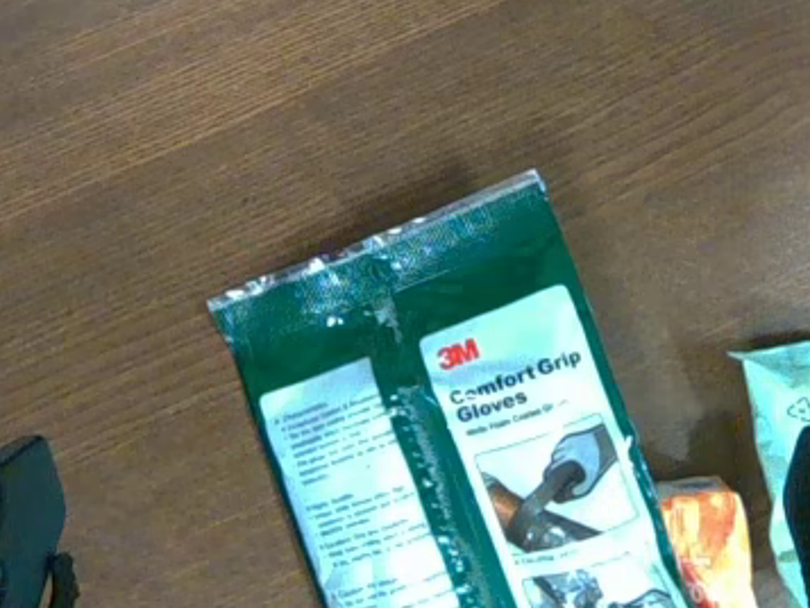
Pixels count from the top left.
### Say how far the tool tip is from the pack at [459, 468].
I estimate 0.187 m.

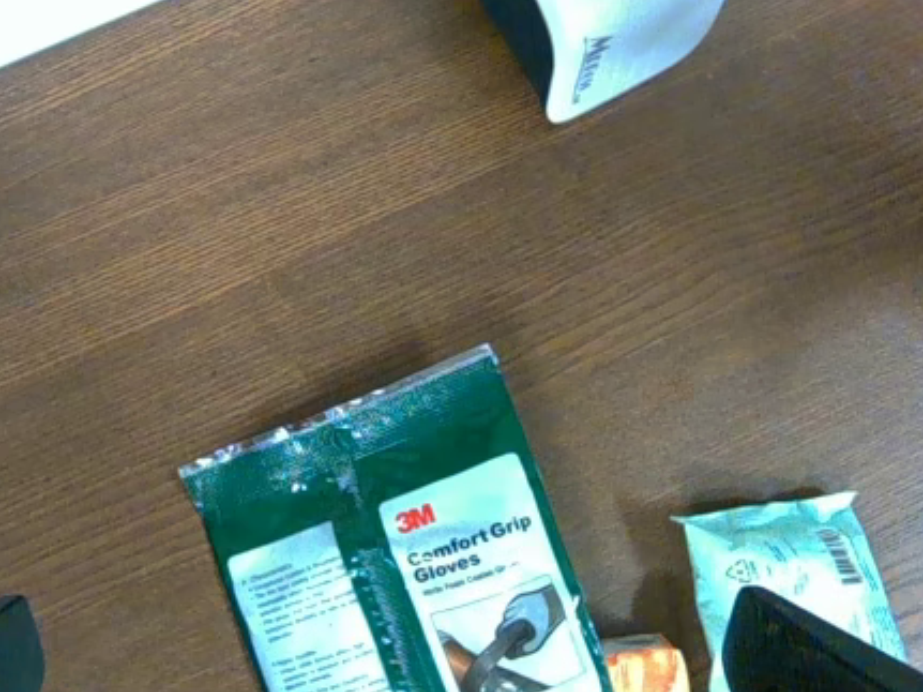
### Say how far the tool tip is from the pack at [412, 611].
I estimate 0.185 m.

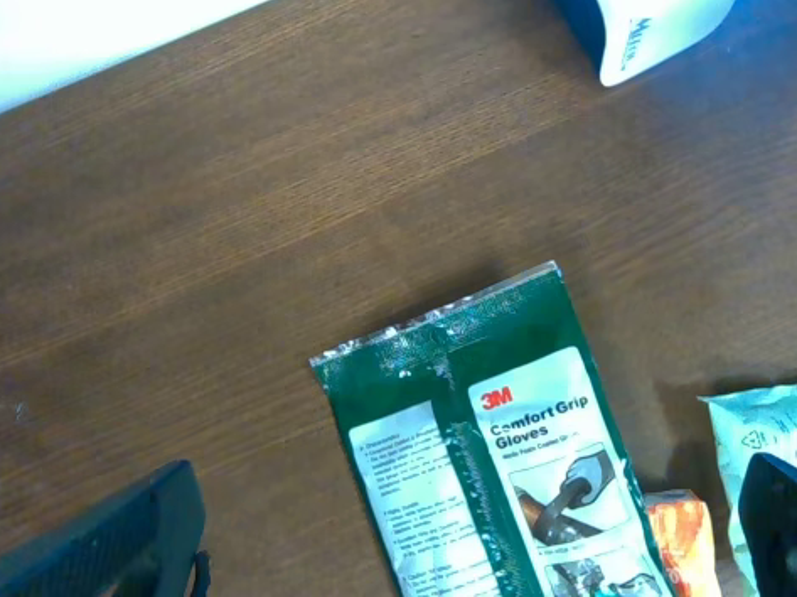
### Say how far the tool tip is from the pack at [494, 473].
I estimate 0.185 m.

